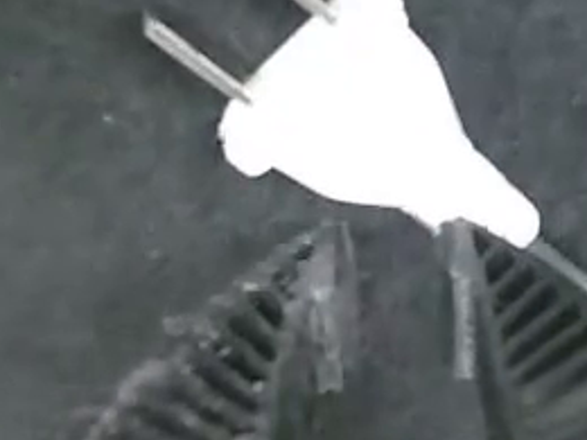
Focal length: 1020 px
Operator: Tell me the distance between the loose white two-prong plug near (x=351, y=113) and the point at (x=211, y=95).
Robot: 1.6 centimetres
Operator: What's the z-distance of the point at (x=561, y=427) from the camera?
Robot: 9.4 centimetres
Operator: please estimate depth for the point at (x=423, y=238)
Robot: 12.5 centimetres
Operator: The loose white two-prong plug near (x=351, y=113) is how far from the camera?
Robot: 11.4 centimetres
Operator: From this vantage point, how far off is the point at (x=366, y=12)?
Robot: 11.1 centimetres
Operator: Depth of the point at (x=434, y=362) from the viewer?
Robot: 13.7 centimetres
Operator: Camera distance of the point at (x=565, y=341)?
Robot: 10.5 centimetres
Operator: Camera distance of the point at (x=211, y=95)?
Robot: 11.8 centimetres
